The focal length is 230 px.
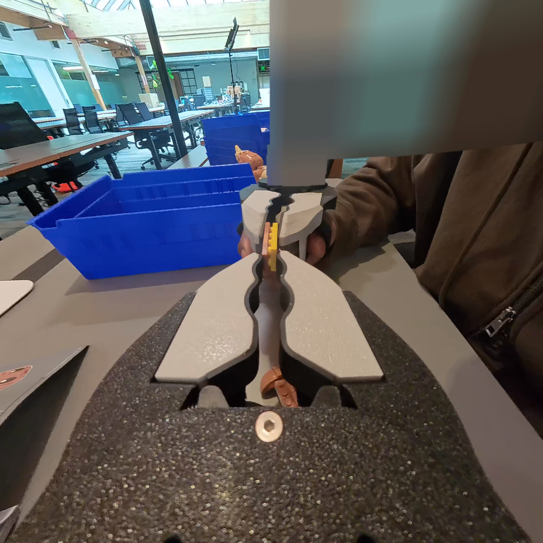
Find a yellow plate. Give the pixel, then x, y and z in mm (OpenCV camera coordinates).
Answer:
[273, 245], at (1, -15, 135)

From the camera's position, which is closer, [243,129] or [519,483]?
[519,483]

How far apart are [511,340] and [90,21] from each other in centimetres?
834.6

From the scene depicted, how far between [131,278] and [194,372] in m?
0.341

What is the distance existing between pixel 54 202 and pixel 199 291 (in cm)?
270.0

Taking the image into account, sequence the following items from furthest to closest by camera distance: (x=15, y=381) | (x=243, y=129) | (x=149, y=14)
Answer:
(x=149, y=14) → (x=243, y=129) → (x=15, y=381)

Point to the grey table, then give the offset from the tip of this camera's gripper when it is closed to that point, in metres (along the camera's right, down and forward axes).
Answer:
[117, 311], offset (-0.197, 0.061, 0.149)

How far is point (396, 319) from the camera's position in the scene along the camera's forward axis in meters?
0.262

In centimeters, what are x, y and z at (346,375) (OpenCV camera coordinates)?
(2.1, 2.9, 6.4)

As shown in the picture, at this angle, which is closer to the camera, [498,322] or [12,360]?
[498,322]

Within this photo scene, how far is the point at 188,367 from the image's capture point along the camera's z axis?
6.6cm

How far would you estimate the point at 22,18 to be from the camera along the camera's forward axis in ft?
15.412

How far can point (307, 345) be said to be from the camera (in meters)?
0.073

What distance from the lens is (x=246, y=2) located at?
487.1 centimetres

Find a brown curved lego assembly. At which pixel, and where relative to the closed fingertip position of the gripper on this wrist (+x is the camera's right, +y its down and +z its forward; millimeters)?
(277, 387), offset (6, 107, 47)

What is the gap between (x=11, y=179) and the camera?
149.8 centimetres

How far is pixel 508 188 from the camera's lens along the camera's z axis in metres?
0.196

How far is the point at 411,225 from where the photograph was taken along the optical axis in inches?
15.02

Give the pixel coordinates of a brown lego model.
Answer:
(249, 158)

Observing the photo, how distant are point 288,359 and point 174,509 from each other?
0.041 metres

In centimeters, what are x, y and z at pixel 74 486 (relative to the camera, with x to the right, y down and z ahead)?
(-3.8, 4.2, 4.5)
